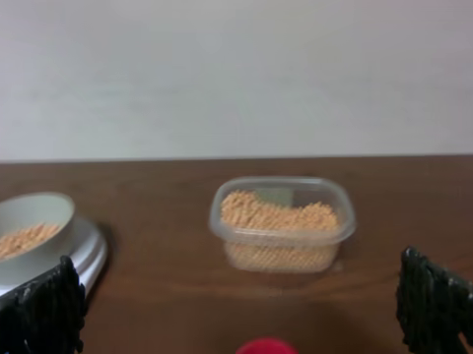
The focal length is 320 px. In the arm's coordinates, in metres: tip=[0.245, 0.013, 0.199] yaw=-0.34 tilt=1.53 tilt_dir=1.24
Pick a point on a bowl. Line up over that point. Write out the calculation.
Bowl: at (33, 209)
Spot straight below the gripper: below the picture
Error right in the picture ≈ -0.254 m
Error up in the picture ≈ 0.256 m
Picture right, in the arm's axes = (cos(yaw), sin(yaw)) = (cos(-0.34), sin(-0.34)) = (0.943, -0.333)
Picture up, in the arm's axes = (-sin(yaw), cos(yaw)) = (0.333, 0.943)
Move = error right · picture right + error up · picture up = -0.254 · (0.943, -0.333) + 0.256 · (0.333, 0.943) = (-0.154, 0.326) m
Target = tip + move = (0.245, 0.013) + (-0.154, 0.326) = (0.091, 0.339) m
Length of the move = √((-0.154)² + 0.326²) = 0.361 m
Lined up to begin with (within 0.02 m)? 0.361 ≥ 0.02, so no
